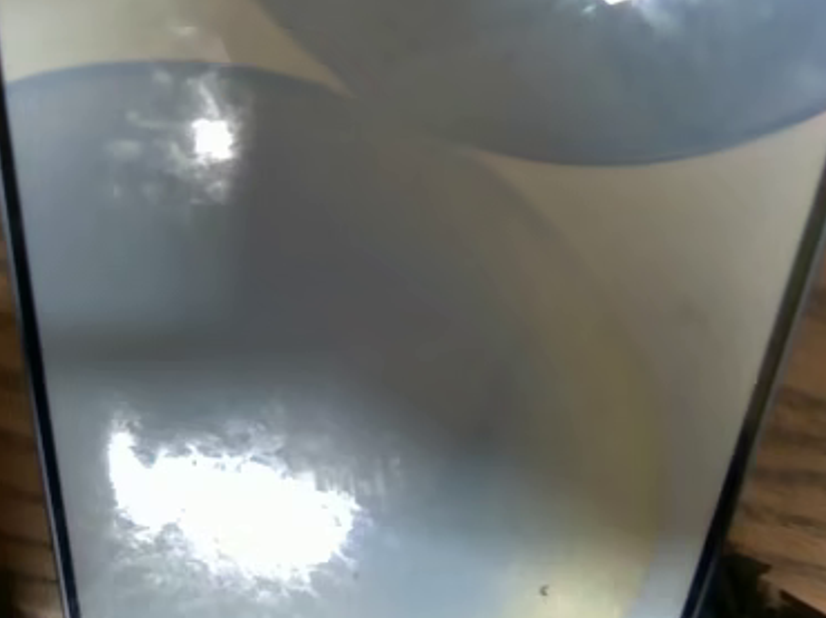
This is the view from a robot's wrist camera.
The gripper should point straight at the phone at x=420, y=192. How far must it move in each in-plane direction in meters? Right by 0.010 m; up by 0.055 m.
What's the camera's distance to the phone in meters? 0.073 m.
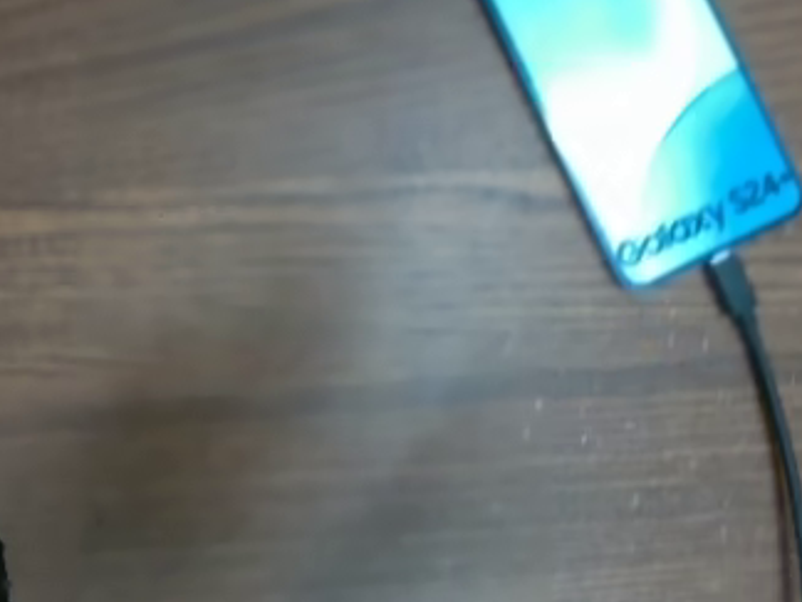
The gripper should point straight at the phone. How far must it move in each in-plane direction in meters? Right by 0.085 m; up by 0.010 m.
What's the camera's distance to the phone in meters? 0.286 m.
